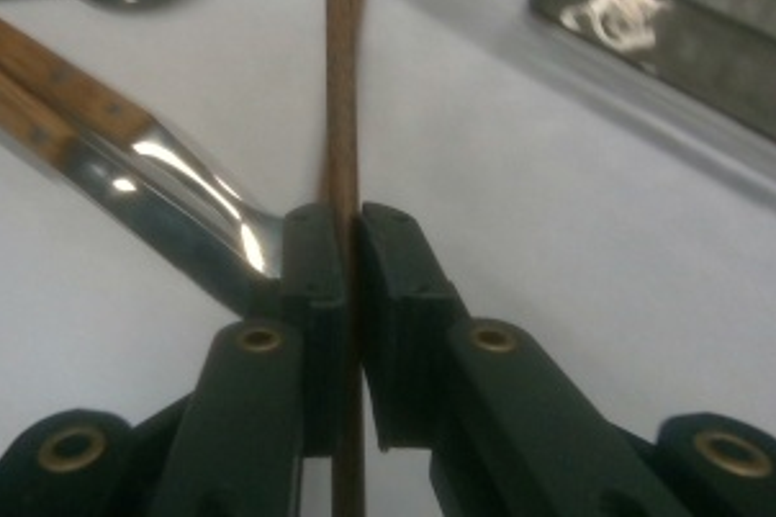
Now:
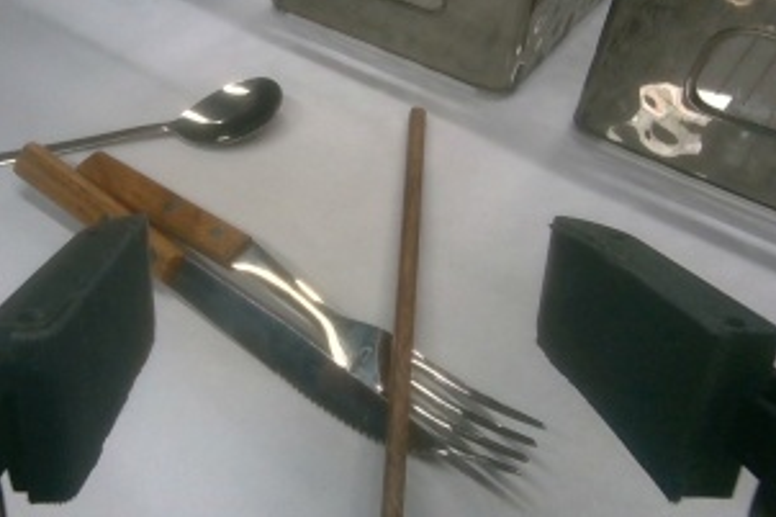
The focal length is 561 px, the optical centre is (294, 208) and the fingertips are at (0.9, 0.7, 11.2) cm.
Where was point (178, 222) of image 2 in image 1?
[69, 96]
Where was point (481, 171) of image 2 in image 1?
[423, 53]
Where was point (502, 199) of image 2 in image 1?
[442, 86]
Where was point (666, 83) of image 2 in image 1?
out of view
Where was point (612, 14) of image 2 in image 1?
out of view
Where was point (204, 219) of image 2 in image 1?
[99, 94]
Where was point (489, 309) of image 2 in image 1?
[418, 205]
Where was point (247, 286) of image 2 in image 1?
[150, 174]
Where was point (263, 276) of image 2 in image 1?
[168, 162]
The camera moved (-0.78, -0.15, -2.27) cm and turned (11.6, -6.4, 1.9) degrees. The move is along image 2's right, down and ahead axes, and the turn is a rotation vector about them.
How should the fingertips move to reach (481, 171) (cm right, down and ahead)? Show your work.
Same point in image 1: (423, 53)
Lens distortion: small
Without the rotation = (423, 53) rotated by (-11.6, 6.4, -1.9) degrees = (482, 162)
Disparity in y = 162 - 171 = -9 px, too small to triangulate
Estimated depth ~ 22.5 cm
Right of the camera = (x - centre x) * depth / focal length = (481 - 294) * 22.5 / 561 = 7.5 cm
Down from the camera = (y - centre y) * depth / focal length = (171 - 208) * 22.5 / 561 = -1.5 cm
Offset = (right, down, depth) - fingertips = (7.5, -1.5, 22.5) - (0.9, 0.7, 11.2) = (6.6, -2.2, 11.3) cm
Is that point where the fingertips would close? no
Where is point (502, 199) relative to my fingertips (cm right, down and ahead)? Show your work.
Same point in image 1: (442, 86)
Lens distortion: small
Without the rotation = (442, 86) rotated by (-11.6, 6.4, -1.9) degrees = (505, 193)
Disparity in y = 193 - 199 = -6 px, too small to triangulate
Estimated depth ~ 21.5 cm
Right of the camera = (x - centre x) * depth / focal length = (502 - 294) * 21.5 / 561 = 8.0 cm
Down from the camera = (y - centre y) * depth / focal length = (199 - 208) * 21.5 / 561 = -0.3 cm
Offset = (right, down, depth) - fingertips = (8.0, -0.3, 21.5) - (0.9, 0.7, 11.2) = (7.1, -1.0, 10.3) cm
Is that point where the fingertips would close? no
